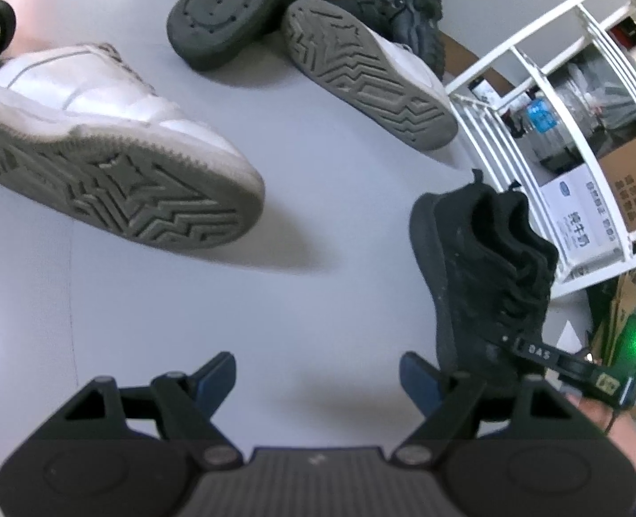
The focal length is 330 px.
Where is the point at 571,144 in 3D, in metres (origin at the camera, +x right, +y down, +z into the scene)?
(0.766, -0.360, 0.732)

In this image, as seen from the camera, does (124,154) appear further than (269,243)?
No

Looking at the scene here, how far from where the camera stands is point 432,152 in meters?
0.495

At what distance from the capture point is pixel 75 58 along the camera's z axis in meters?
0.159

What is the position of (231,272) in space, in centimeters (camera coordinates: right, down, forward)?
(-7.2, 1.1, 26.6)

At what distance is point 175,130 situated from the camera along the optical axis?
16.3 cm

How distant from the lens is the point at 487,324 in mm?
308

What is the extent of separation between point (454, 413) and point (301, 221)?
0.264 metres

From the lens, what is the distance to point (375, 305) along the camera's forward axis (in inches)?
12.86

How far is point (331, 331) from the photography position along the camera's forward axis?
0.292m

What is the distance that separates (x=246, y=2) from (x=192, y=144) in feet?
0.878

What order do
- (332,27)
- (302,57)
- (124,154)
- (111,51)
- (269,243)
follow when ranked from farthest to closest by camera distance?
(302,57) > (332,27) > (269,243) > (111,51) > (124,154)

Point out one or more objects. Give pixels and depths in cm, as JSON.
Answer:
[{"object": "dark slipper", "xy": [231, 15], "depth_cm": 28.2}, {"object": "chunky black shoe", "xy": [418, 10], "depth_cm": 41.9}]

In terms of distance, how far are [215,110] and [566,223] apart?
840 mm

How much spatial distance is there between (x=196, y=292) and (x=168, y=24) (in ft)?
1.026

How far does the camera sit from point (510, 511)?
0.035 meters

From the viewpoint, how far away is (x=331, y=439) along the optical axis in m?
0.253

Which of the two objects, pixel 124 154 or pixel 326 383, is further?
pixel 326 383
